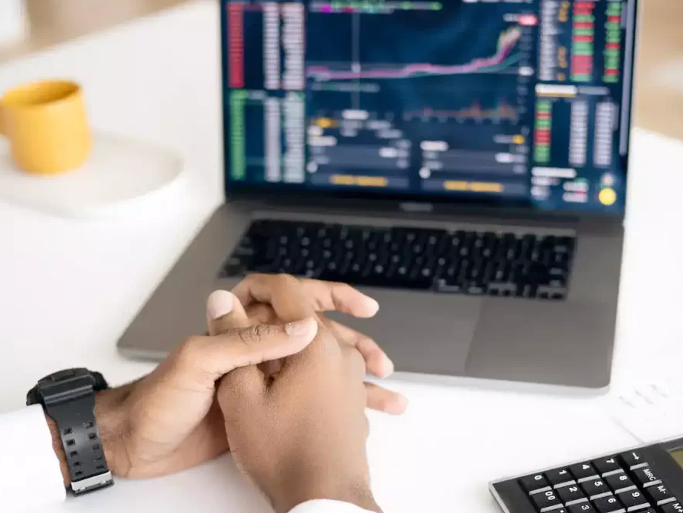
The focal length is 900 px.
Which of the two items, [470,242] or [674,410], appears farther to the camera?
[470,242]

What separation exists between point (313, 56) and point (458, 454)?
56cm

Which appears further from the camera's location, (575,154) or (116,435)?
(575,154)

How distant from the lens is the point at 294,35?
112 centimetres

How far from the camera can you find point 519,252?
1.03 metres

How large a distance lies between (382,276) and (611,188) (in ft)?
1.01

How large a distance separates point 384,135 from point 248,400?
47cm

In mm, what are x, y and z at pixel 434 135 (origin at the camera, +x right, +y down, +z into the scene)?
(114, -149, 1106)

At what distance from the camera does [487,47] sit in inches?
42.3

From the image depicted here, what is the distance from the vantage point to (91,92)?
151cm

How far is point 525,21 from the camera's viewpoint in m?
1.06

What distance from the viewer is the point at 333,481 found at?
72 centimetres

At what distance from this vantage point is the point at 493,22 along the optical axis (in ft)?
3.51

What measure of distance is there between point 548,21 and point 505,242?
27 cm

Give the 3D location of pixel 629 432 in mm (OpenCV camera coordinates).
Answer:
(256, 156, 790)

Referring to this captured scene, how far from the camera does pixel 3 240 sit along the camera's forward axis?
1.14 metres

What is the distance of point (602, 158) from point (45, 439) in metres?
0.70

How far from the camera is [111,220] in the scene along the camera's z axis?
1.18 meters

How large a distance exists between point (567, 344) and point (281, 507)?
0.34m

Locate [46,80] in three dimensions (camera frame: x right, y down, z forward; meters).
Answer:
(-0.43, -0.25, 1.30)

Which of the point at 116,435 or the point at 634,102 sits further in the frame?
the point at 634,102
